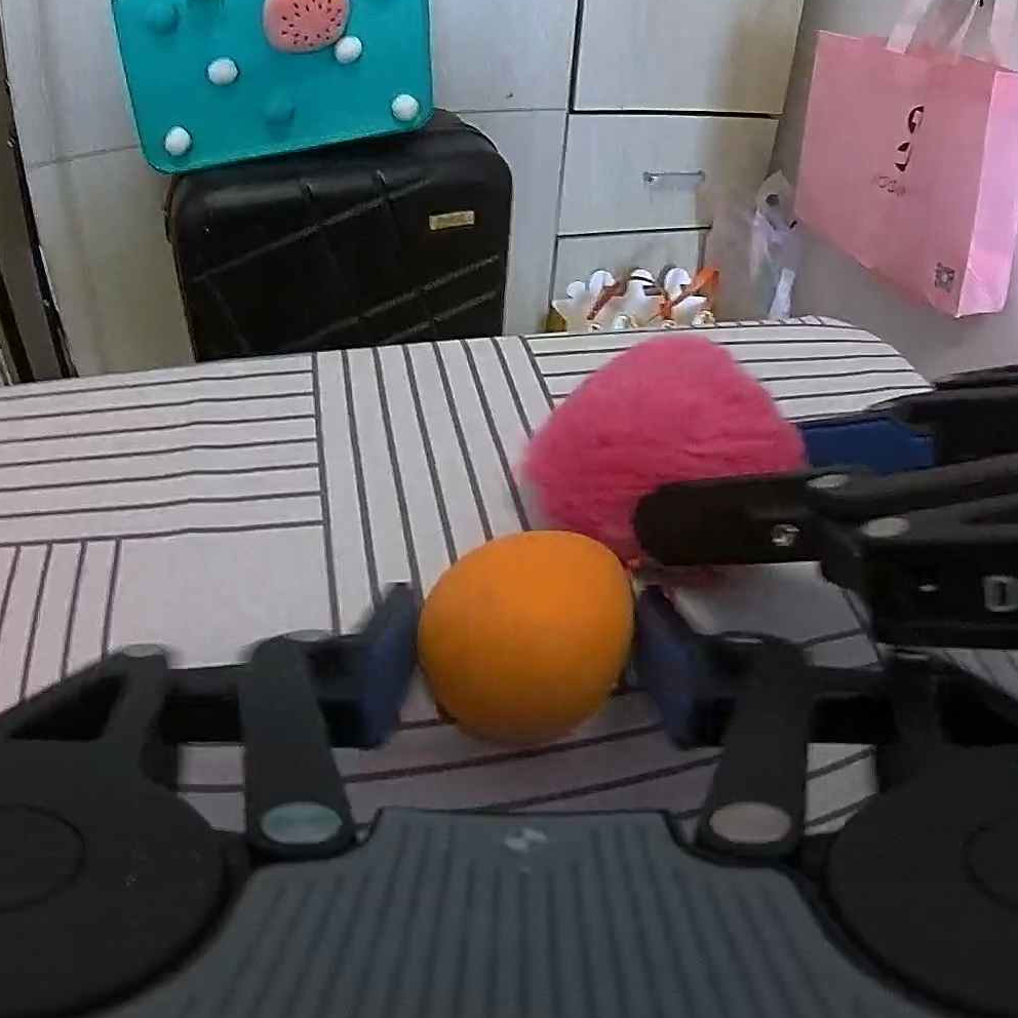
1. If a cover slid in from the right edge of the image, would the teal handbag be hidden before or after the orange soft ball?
After.
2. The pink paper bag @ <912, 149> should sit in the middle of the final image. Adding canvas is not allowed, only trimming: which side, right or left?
Left.
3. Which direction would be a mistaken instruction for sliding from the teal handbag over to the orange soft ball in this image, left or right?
Left.
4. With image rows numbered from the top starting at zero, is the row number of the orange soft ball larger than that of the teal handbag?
Yes.
